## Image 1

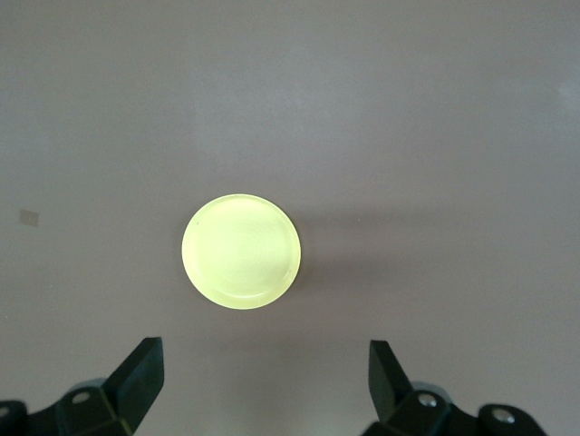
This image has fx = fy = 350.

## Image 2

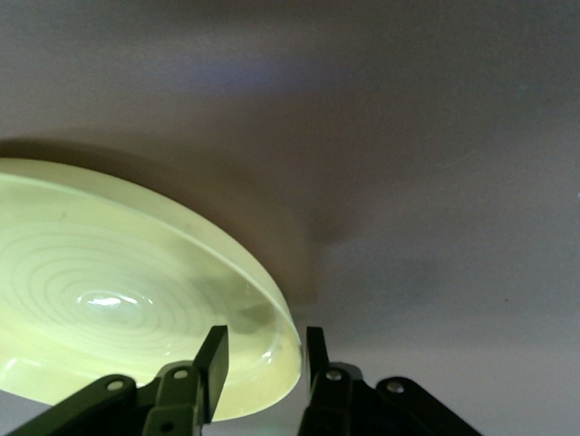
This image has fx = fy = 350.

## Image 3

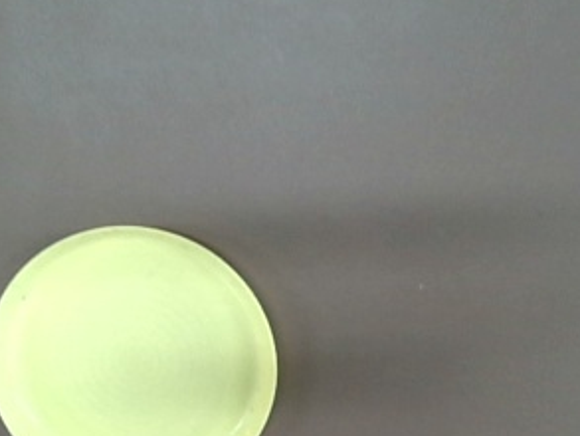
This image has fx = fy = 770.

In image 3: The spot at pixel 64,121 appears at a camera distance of 0.47 m.
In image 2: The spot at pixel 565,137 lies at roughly 0.10 m from the camera.
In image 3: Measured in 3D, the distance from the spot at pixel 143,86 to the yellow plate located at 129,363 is 0.18 m.
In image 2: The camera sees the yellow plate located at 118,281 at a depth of 0.15 m.
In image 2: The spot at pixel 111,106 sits 0.10 m from the camera.
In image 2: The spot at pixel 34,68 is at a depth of 0.09 m.
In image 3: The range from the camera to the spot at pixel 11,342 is 0.48 m.
